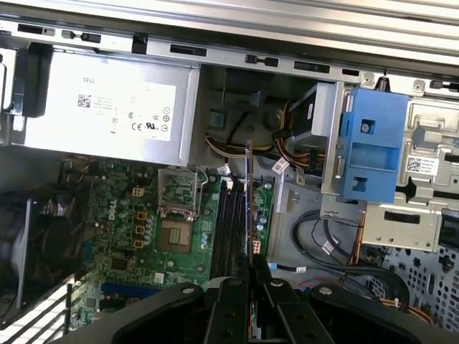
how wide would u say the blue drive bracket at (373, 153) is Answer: 4.6 cm
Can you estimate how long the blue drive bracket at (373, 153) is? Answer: 8.2 cm
